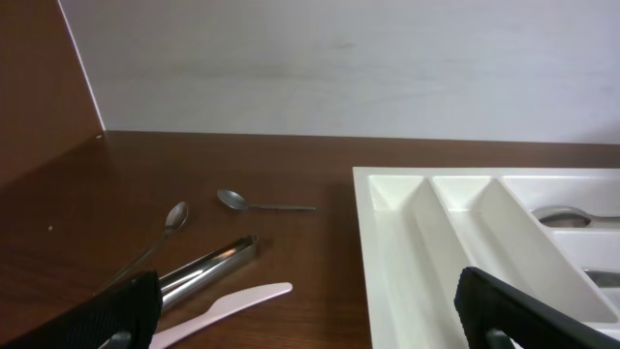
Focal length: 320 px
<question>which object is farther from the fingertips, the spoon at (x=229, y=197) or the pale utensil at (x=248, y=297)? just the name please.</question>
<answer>spoon</answer>
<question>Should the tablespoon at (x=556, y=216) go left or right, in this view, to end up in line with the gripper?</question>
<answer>left</answer>
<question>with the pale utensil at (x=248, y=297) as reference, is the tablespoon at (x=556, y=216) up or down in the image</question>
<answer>up</answer>
